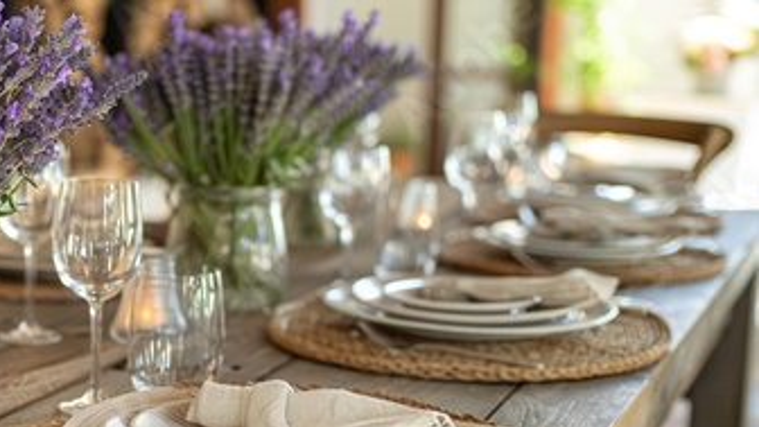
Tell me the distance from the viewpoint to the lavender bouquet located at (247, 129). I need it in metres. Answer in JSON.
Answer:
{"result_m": 2.2}
